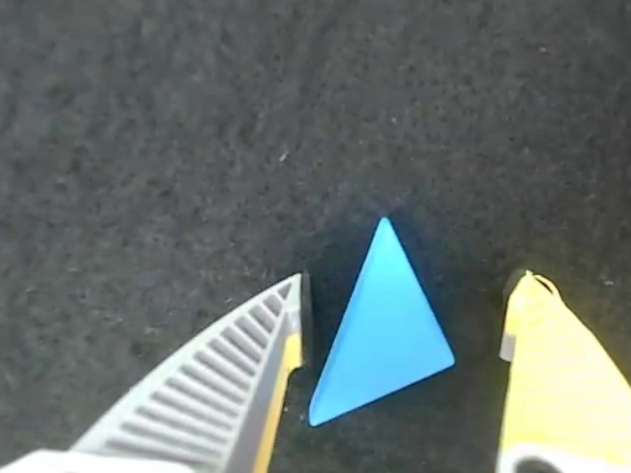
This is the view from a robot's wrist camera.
Tell me which of pixel column 252, row 467 and pixel column 494, row 112 sits nearer to the lens.
pixel column 252, row 467

how far is it pixel column 494, row 112 to pixel column 573, row 363
In cm, please.
5.1

How far away does pixel column 594, row 368 sit from the point where this was shot in cm?
9.5

So how far away from us is pixel column 243, row 235 in this picture in cm?
12.3

Which of pixel column 507, row 17 and pixel column 180, row 441 is at the front, depth-wise?
pixel column 180, row 441

Could you estimate how far pixel column 573, row 363 is from the camera in cm?
9.7

